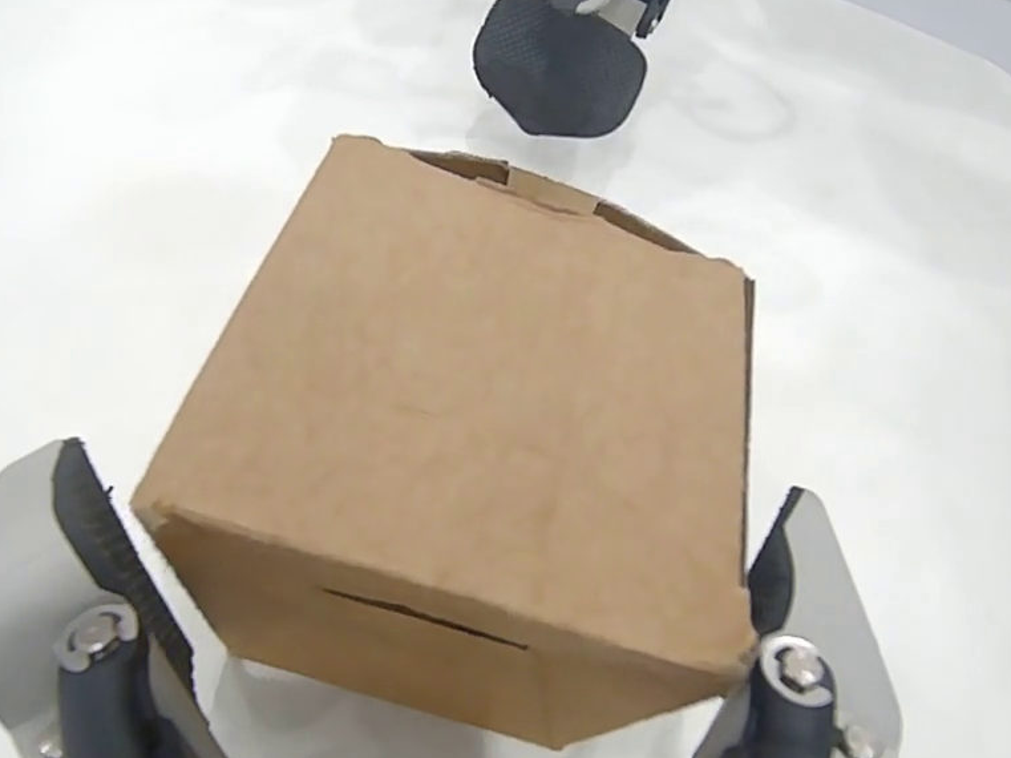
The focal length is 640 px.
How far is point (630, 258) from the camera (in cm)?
11.4
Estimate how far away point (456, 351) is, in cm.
9.5
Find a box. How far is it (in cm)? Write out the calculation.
Pixel: (445, 471)
Opposite edges: (207, 361), (743, 519)
Apparent size = sqrt((743 - 207)^2 + (519 - 361)^2) = 559 px
Actual size: about 7.8 cm
Distance = focal length * actual size / apparent size = 640 * 7.8 / 559 = 8.9 cm
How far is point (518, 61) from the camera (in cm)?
21.6
